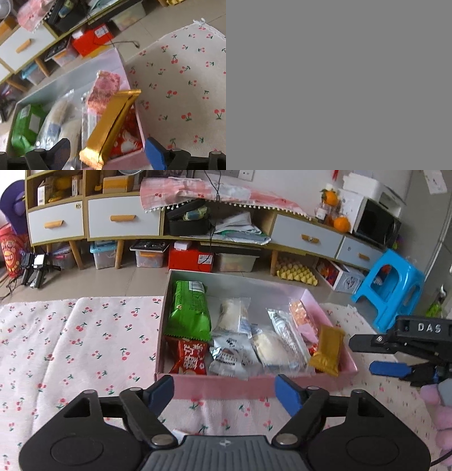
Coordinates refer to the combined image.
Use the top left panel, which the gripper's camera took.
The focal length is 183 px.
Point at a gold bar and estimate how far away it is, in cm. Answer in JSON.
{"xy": [112, 127], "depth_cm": 19.8}
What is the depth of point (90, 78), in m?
0.343
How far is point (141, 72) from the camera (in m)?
0.301
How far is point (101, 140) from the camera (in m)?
0.196
